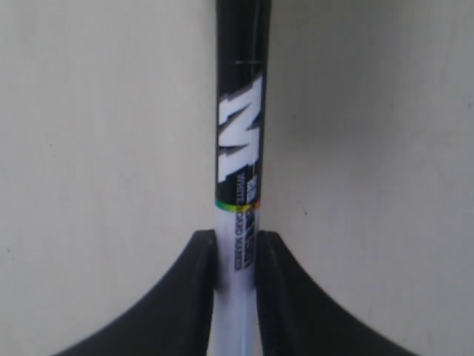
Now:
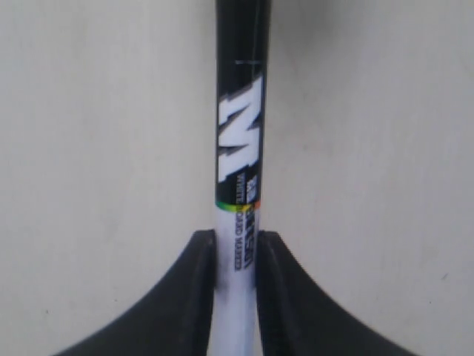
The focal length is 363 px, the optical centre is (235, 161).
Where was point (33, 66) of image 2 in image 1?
out of view
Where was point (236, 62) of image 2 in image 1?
moved
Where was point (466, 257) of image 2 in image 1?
out of view
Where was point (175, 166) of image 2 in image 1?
out of view
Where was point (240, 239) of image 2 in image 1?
moved
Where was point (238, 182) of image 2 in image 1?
moved
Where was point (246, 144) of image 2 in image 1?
moved
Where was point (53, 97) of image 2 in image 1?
out of view
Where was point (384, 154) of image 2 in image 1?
out of view
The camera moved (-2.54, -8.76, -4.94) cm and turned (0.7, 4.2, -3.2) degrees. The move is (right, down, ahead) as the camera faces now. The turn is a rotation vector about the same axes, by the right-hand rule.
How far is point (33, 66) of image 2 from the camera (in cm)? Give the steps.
Match in image 1: out of view, so can't triangulate
Estimated depth: about 16.2 cm
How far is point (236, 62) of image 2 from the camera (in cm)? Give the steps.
Match in image 1: it moved, so can't triangulate
Estimated depth: about 9.1 cm
